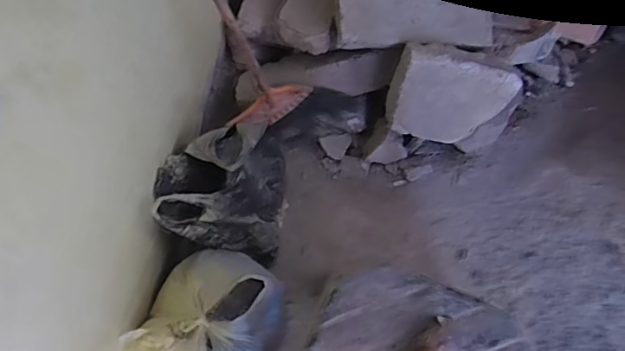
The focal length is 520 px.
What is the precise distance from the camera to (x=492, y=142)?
1.283m

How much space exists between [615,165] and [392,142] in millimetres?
583

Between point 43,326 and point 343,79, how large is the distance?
0.800 metres

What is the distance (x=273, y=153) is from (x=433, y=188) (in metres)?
0.404

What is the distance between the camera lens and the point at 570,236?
1.226 m

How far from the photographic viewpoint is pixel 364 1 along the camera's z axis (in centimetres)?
106.7

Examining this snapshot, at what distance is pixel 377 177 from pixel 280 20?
0.421 meters

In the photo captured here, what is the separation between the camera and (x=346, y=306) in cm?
65.9

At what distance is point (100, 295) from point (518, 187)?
95.3cm

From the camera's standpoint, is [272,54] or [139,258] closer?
[139,258]

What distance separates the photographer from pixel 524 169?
50.15 inches

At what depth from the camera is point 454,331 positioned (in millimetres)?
643

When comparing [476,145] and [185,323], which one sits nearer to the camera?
[185,323]

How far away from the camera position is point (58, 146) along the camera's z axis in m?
0.623

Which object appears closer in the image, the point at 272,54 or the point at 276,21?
the point at 276,21

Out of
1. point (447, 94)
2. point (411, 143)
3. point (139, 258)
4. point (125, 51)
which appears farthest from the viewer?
point (411, 143)

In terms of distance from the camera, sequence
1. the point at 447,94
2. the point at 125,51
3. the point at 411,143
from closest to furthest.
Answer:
the point at 125,51
the point at 447,94
the point at 411,143

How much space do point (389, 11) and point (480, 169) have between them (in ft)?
1.468

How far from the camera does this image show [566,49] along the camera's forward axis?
4.596 feet

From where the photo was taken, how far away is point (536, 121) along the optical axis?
1.337 m

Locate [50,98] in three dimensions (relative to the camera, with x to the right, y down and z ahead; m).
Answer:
(-0.305, -0.089, 0.609)

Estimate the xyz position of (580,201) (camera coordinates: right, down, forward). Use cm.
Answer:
(64.5, 6.4, 125.8)

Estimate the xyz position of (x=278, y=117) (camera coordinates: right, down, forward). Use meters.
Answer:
(-0.079, -0.134, 1.201)
